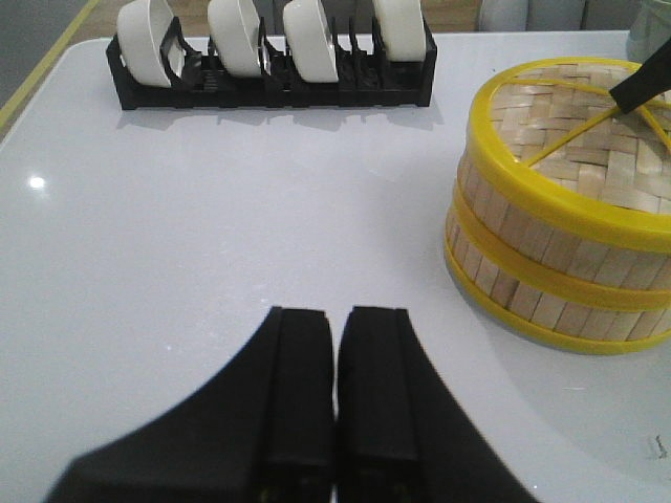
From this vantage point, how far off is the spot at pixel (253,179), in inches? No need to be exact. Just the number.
22
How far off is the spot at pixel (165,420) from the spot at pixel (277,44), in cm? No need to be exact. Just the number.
78
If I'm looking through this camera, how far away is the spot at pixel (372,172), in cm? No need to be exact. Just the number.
58
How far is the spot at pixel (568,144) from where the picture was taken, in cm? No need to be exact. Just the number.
36
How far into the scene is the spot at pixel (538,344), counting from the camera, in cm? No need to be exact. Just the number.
42
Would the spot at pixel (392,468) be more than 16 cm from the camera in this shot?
No
